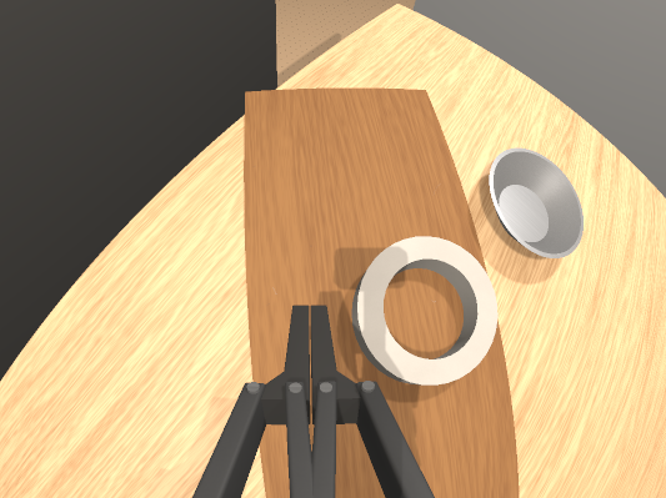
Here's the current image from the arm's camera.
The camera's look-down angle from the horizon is 69 deg.
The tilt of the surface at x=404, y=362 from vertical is 90 deg.
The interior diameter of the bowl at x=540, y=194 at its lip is 11.0 centimetres.
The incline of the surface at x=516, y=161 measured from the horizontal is 52 deg.
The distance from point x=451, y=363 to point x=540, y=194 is 21.3 centimetres.
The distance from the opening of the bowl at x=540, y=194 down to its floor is 2.8 centimetres.
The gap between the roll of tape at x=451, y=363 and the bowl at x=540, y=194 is 4.2 centimetres.
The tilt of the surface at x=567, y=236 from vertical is 38 deg.
